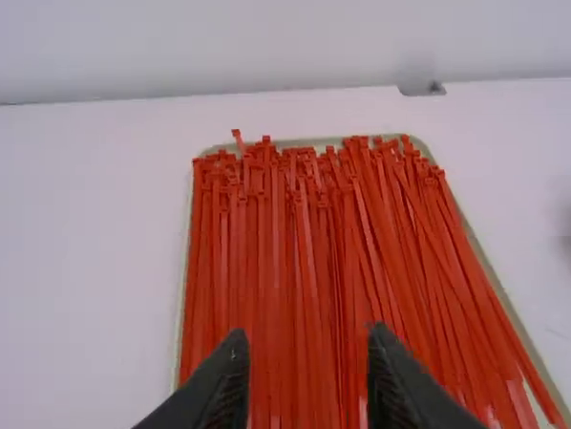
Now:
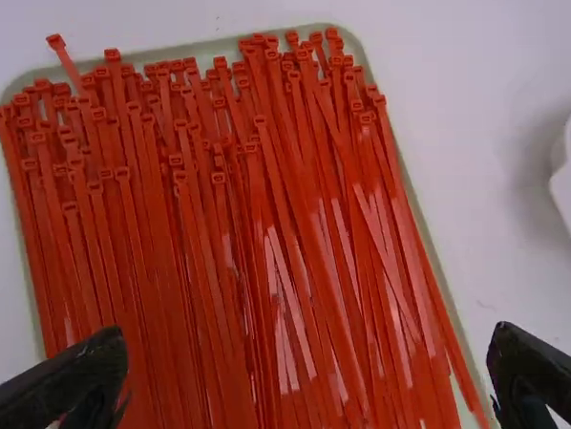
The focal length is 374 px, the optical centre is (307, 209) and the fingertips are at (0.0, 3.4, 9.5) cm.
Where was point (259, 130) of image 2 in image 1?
[353, 182]
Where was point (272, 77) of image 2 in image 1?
[363, 157]
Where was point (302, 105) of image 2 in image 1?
[383, 173]
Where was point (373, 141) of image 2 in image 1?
[436, 197]
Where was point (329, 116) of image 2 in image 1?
[403, 180]
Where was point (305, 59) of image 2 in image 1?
[386, 149]
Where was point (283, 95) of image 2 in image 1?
[370, 166]
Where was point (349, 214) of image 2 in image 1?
[419, 241]
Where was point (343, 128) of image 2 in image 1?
[413, 189]
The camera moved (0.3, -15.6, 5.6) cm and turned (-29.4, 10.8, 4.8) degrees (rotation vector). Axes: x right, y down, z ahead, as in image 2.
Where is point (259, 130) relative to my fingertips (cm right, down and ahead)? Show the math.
Same point in image 1: (353, 182)
Lens distortion: small
Without the rotation = (353, 182) rotated by (29.4, -10.8, -4.8) degrees = (270, -40)
Shift in y = -40 - 130 = -170 px
Pixels from centre = -40 - 209 = -249 px
Depth = (focal length * move down - pixels from centre * move ahead) / shift = (374 * (-15.6) - (-249) * 5.6) / (-170) = (-5834.4 - (-1394.4)) / (-170) = -4440 / (-170) = 26.1 cm
Right of the camera = (x - centre x) * depth / focal length = (259 - 307) * 26.1 / 374 = -3.3 cm
Down from the camera = (y - centre y) * depth / focal length = (130 - 209) * 26.1 / 374 = -5.5 cm
From the fingertips = (right, down, depth) - fingertips = (-3.3, -5.5, 26.1) - (0.0, 3.4, 9.5) = (-3.3, -8.9, 16.6) cm
Between the fingers? no
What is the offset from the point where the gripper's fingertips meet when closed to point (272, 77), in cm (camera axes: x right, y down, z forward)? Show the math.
Same point in image 1: (363, 157)
Lens distortion: small
Without the rotation = (363, 157) rotated by (29.4, -10.8, -4.8) degrees = (280, -77)
Shift in y = -77 - 77 = -154 px
Pixels from centre = -77 - 209 = -286 px
Depth = (focal length * move down - pixels from centre * move ahead) / shift = (374 * (-15.6) - (-286) * 5.6) / (-154) = (-5834.4 - (-1601.6)) / (-154) = -4232.8 / (-154) = 27.5 cm
Right of the camera = (x - centre x) * depth / focal length = (272 - 307) * 27.5 / 374 = -2.6 cm
Down from the camera = (y - centre y) * depth / focal length = (77 - 209) * 27.5 / 374 = -9.7 cm
From the fingertips = (right, down, depth) - fingertips = (-2.6, -9.7, 27.5) - (0.0, 3.4, 9.5) = (-2.6, -13.1, 18.0) cm
Between the fingers? no
